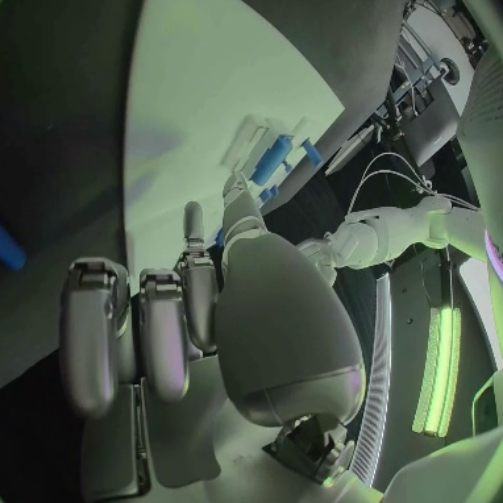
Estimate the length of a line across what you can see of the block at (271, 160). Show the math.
Real size ~ 6.6 cm
Edges: (253, 182), (291, 137)
Apparent size = sqrt((291 - 253)**2 + (182 - 137)**2) = 59 px
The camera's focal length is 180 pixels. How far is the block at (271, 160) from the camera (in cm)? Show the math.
Depth = focal length * real size / apparent size = 180 * 6.6 / 59 = 20.1 cm
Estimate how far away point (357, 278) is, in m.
1.827
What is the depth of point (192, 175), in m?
0.171
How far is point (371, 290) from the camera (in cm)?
206.0
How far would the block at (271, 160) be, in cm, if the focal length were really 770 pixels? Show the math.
Depth = focal length * real size / apparent size = 770 * 6.6 / 59 = 86.1 cm
